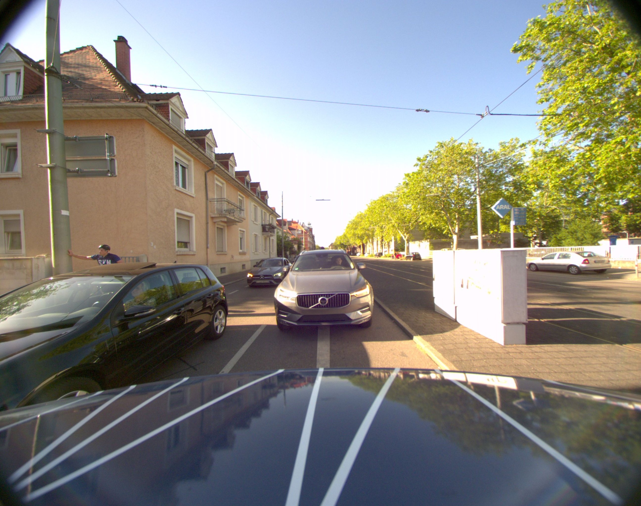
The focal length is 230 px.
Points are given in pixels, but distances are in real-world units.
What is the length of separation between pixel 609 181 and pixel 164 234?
24.8m

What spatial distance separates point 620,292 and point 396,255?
3642 cm

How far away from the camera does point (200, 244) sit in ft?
43.7

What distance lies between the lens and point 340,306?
3.83m

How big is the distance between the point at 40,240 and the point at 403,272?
62.1ft

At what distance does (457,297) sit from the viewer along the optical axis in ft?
14.0

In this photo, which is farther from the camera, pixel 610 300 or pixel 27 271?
pixel 610 300

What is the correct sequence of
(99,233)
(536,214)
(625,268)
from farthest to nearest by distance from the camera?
(536,214)
(625,268)
(99,233)

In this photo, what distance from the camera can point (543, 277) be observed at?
13.0 metres

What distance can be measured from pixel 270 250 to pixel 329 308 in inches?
1087

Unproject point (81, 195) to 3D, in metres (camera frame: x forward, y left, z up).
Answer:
(9.18, 9.79, 2.44)

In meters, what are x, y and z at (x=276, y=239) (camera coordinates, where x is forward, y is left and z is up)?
(33.80, 6.87, 2.35)

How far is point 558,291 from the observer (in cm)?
797

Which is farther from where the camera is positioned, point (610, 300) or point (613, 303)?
point (610, 300)

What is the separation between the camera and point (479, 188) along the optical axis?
24534 millimetres

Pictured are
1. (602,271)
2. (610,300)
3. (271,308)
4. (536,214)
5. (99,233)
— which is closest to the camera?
(271,308)

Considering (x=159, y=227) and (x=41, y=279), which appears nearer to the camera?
(x=41, y=279)

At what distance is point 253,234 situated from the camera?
76.0 feet

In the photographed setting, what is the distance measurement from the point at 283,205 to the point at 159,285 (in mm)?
36968

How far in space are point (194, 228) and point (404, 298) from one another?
37.9ft

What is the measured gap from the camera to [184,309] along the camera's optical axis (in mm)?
3328

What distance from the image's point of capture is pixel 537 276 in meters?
13.8

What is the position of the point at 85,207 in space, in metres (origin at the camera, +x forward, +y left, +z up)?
(9.19, 9.66, 1.97)
